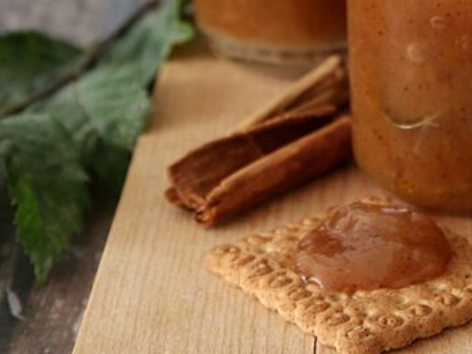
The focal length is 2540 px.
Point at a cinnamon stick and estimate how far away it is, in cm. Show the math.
Location: (269, 149)
Edge pixels: (181, 207), (347, 96)
Apparent span = √((347 − 181)² + (207 − 96)²) = 200 px
Real span ≈ 5.5 cm
Depth = focal length × real span / apparent span = 2540 × 5.5 / 200 = 69.8 cm
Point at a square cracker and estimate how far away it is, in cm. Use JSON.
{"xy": [367, 308], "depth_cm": 62.5}
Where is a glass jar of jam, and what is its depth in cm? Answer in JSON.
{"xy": [465, 6], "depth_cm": 65.3}
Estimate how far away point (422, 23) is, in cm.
65.7
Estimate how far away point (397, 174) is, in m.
0.68
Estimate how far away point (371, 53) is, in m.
0.67
